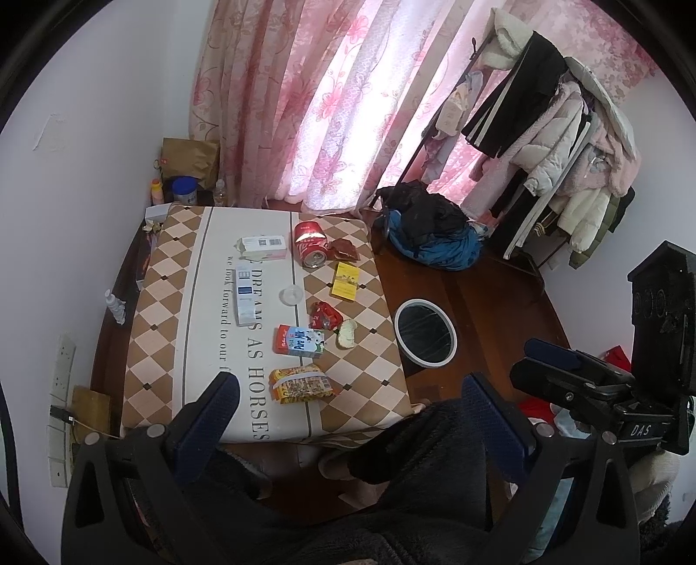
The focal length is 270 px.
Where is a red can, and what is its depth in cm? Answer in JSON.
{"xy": [310, 238], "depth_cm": 59.6}
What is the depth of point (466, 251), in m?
1.34
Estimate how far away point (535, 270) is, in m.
1.70
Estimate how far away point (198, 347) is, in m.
0.43
